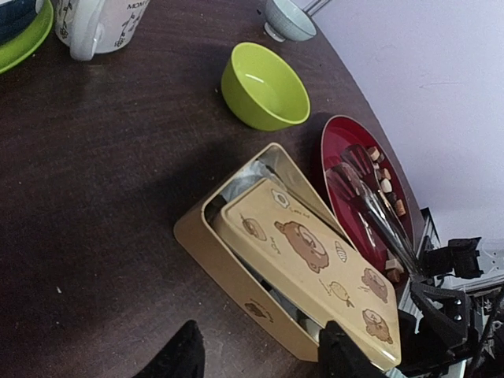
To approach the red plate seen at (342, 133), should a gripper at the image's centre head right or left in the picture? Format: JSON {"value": "right"}
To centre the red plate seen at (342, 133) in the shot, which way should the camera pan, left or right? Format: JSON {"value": "right"}
